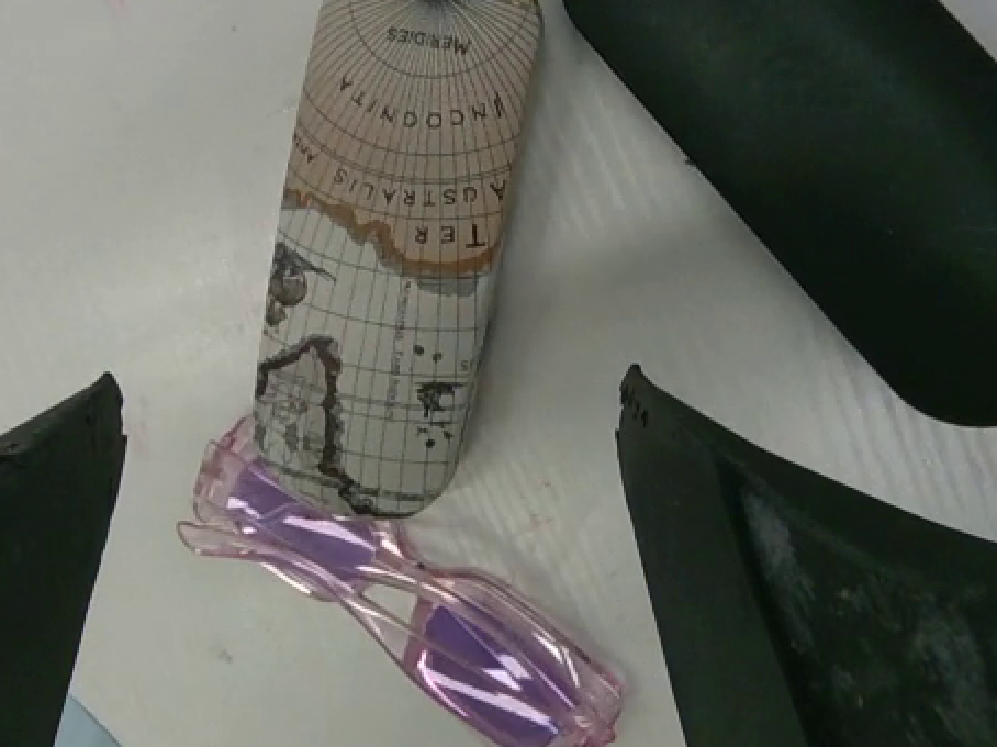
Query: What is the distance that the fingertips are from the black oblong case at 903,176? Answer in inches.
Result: 5.0
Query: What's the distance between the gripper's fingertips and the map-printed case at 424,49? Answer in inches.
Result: 4.1
